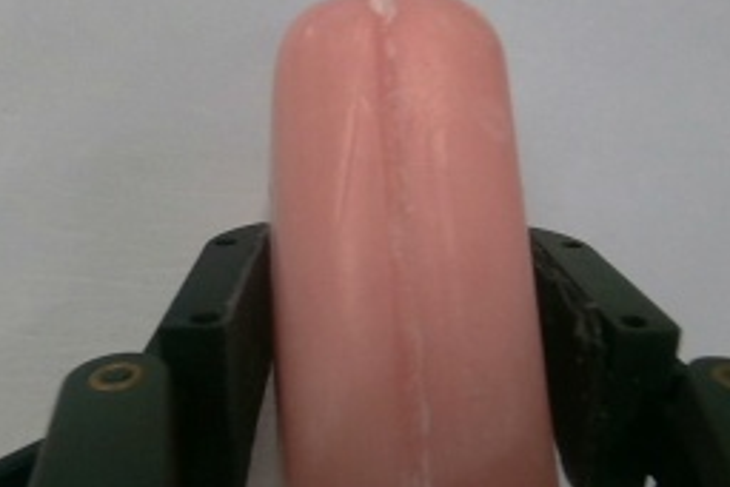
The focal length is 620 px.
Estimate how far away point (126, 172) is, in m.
0.12
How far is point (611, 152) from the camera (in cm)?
13.4
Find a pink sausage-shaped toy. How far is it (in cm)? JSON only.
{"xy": [417, 451], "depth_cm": 6.2}
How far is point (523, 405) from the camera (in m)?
0.07
